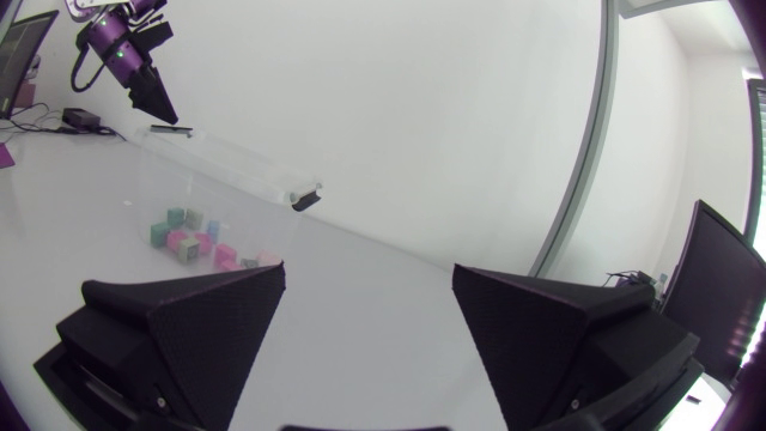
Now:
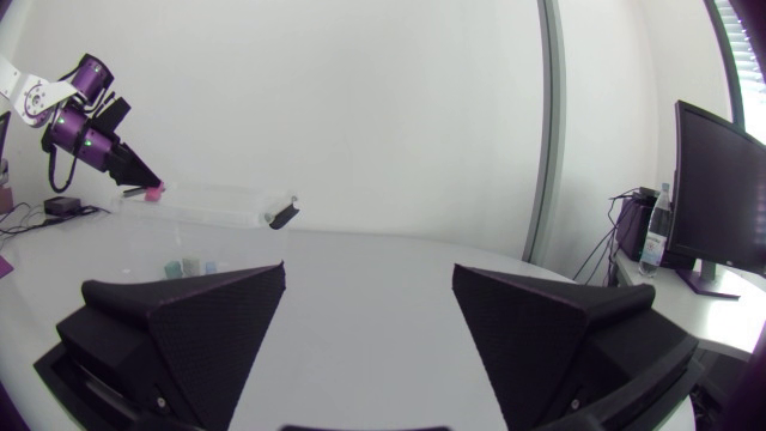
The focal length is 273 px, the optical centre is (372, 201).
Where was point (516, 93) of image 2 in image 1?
[551, 144]
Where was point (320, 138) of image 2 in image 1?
[352, 130]
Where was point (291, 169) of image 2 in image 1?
[315, 152]
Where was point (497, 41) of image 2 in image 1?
[548, 88]
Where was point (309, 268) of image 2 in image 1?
[306, 254]
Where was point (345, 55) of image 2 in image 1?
[400, 58]
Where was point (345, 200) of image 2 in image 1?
[359, 198]
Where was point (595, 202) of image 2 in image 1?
[592, 273]
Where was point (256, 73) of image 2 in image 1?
[309, 49]
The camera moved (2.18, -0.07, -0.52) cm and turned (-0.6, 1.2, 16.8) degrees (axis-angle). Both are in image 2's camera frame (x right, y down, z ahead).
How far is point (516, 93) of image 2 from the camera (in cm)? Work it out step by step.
In image 1: (551, 144)
Lens distortion: too large to triangulate
Depth ≈ 78.8 cm
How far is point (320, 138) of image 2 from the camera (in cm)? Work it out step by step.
In image 1: (352, 130)
Lens distortion: small
Without the rotation = (352, 130) rotated by (0.6, -1.2, -16.8) degrees = (326, 136)
Disparity in x = 326 - 320 = 6 px, too small to triangulate
Depth ≈ 75.6 cm
